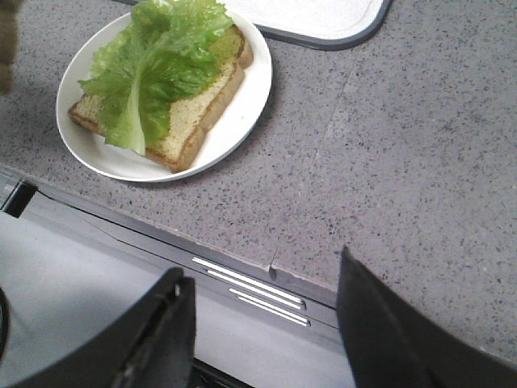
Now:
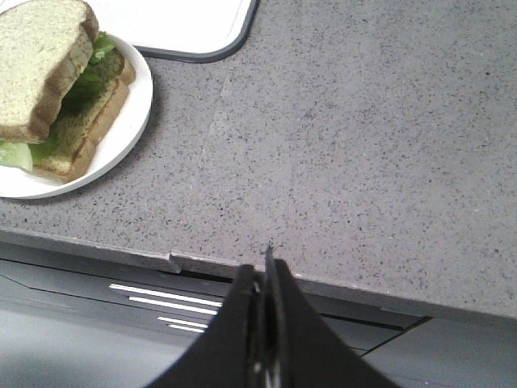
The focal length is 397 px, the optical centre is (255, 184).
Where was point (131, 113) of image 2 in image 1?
[244, 101]
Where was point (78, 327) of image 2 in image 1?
[152, 276]
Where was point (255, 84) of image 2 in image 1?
[386, 82]
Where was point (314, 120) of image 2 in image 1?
[454, 135]
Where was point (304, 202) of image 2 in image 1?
[431, 235]
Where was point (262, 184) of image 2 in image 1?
[381, 204]
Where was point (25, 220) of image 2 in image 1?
[130, 202]
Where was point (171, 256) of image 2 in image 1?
[271, 269]
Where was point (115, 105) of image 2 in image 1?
[229, 91]
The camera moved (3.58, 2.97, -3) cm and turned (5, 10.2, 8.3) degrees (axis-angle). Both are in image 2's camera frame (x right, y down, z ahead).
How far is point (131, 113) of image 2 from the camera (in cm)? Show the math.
In image 1: (244, 101)
Lens distortion: small
With the camera's turn undone = (244, 101) rotated by (-5, -10.2, -8.3) degrees = (163, 143)
Disparity in x = 163 - 131 = 32 px
Pixels from centre = 163 - 255 = -92 px
Depth = (focal length * move right - pixels from centre * move ahead) / disparity = (397 * 3.58 - (-92) * (-3)) / 32 = (1421.26 - 276) / 32 = 1145.26 / 32 = 35.8 cm
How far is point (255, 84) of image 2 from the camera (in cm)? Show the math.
In image 1: (386, 82)
Lens distortion: small
With the camera's turn undone = (386, 82) rotated by (-5, -10.2, -8.3) degrees = (297, 110)
Disparity in x = 297 - 255 = 42 px
Pixels from centre = 297 - 255 = 42 px
Depth = (focal length * move right - pixels from centre * move ahead) / disparity = (397 * 3.58 - 42 * (-3)) / 42 = (1421.26 - (-126)) / 42 = 1547.26 / 42 = 36.8 cm
